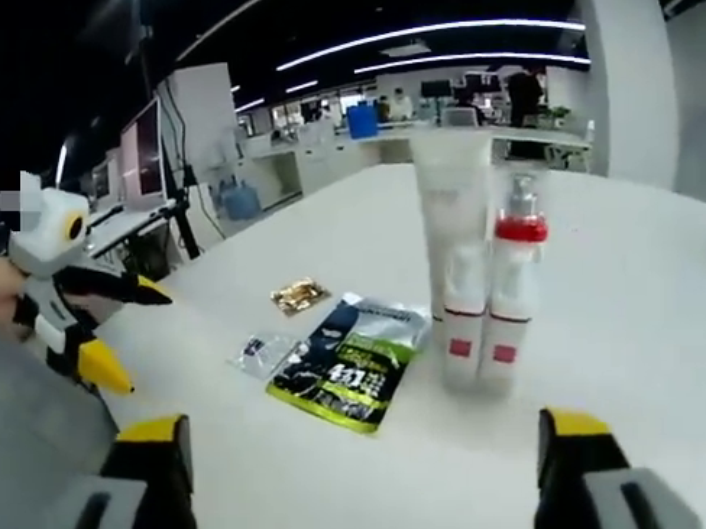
Operator: is the red-capped spray bottle at (512, 291) more distant from the lens than the spot at (258, 182)
True or false?
Robot: False.
Operator: Depth estimate for the spot at (219, 197), please.
Robot: About 3597 millimetres.
Operator: Which is nearer to the camera, would you say: the spot at (129, 185) or the spot at (602, 221)?
Robot: The spot at (602, 221).
Operator: the depth at the spot at (414, 112)?
Robot: About 4837 millimetres.
Operator: How much further away from here is the spot at (152, 122) than the spot at (450, 515)?
Robot: About 387 millimetres.
Operator: Length of the straight line joining the spot at (258, 182) and the red-capped spray bottle at (512, 291)?
Robot: About 3849 millimetres.
Operator: Determine the distance from the spot at (602, 221) to the spot at (414, 112).
Robot: About 5159 millimetres.
